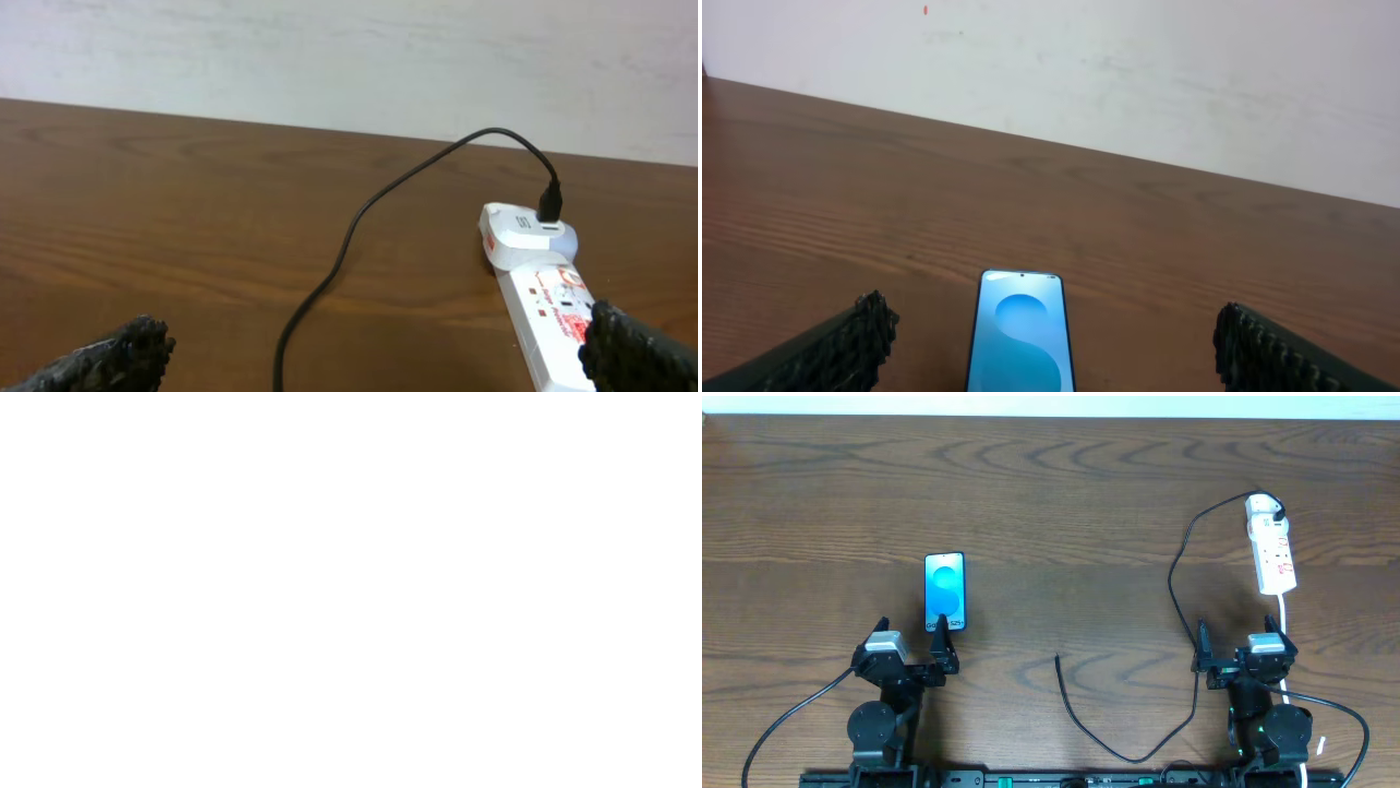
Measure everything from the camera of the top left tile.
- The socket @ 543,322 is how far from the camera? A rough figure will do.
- about 29 cm
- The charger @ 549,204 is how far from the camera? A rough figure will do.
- about 34 cm
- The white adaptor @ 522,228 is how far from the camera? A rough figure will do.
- about 33 cm
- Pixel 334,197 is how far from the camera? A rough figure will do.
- about 46 cm
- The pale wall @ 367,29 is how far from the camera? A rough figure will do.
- about 55 cm
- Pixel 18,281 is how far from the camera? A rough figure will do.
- about 33 cm
